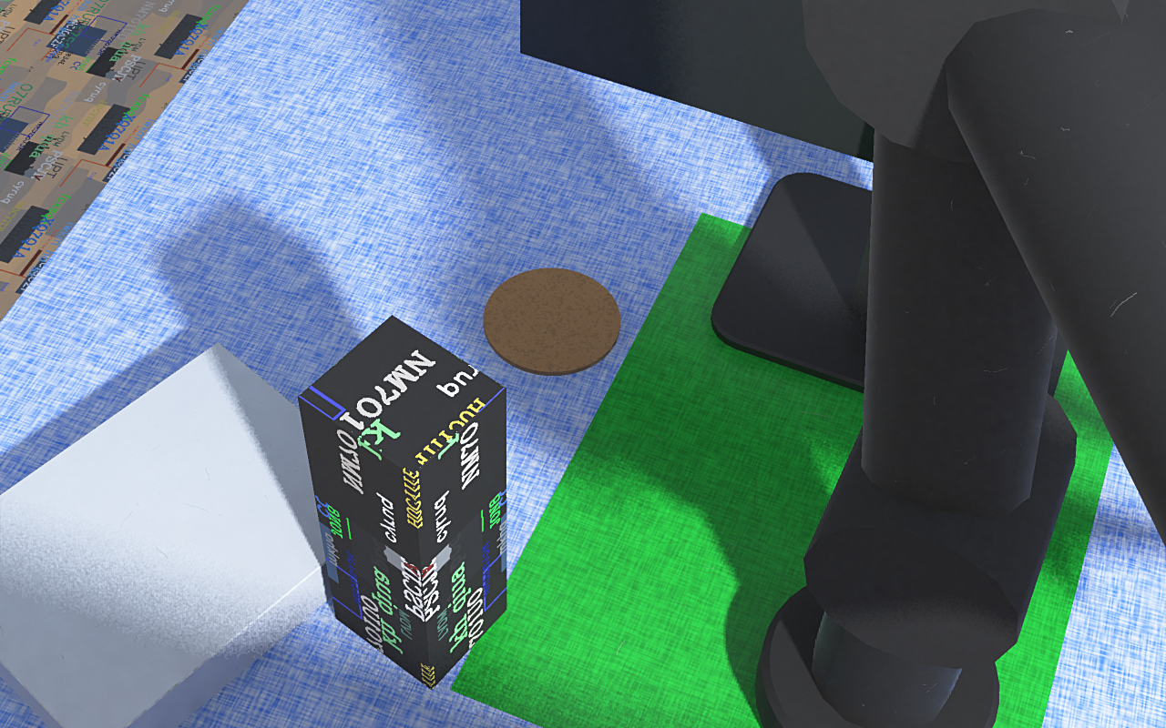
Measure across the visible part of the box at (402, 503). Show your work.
Real span ~ 9.6 cm
Endpoints: (319, 518), (506, 486)
Span in the image = sqrt((506 - 319)**2 + (518 - 486)**2) = 190 px
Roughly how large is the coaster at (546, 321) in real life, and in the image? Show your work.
Real span ~ 8.7 cm
Endpoints: (484, 321), (619, 321)
Span in the image = 619 - 484 = 135 px
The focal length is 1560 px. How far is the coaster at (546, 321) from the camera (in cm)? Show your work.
Distance from the camera = focal length * real span / span in the image = 1560 * 8.7 / 135 = 100.5 cm
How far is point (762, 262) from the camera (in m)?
1.037
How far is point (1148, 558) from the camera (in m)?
0.913
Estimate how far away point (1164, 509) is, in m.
0.418
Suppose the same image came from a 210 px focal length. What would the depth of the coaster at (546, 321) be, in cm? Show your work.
Distance from the camera = focal length * real span / span in the image = 210 * 8.7 / 135 = 13.5 cm
